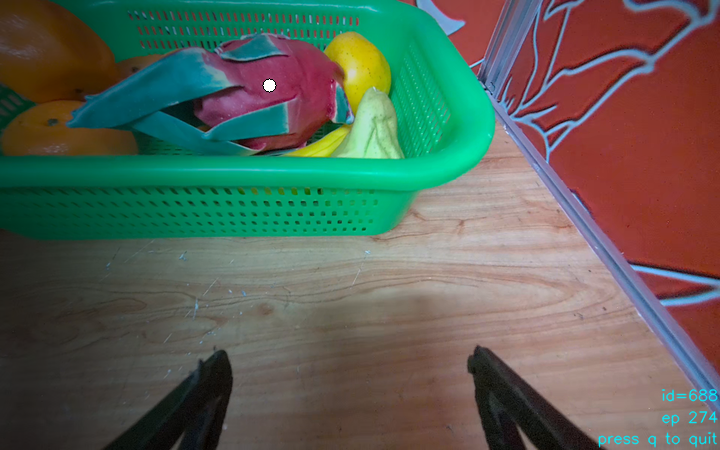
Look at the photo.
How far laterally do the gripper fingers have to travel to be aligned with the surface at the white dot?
left: 56 millimetres
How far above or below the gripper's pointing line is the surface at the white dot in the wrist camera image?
up: 85 millimetres
